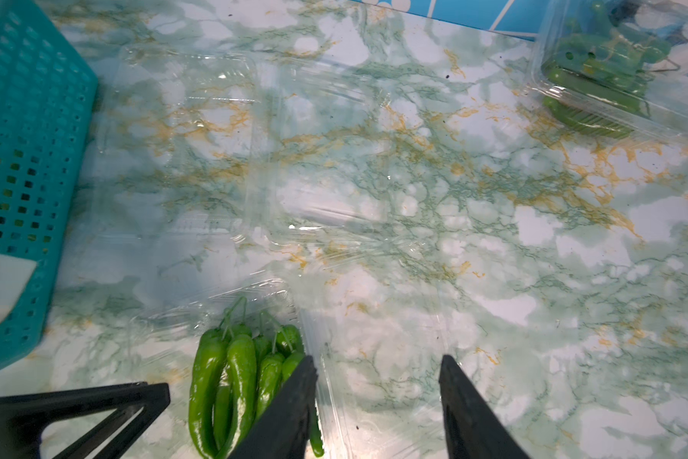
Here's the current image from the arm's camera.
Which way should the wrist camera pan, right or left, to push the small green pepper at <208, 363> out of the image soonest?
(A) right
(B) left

A

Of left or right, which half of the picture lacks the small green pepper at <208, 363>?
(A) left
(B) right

B

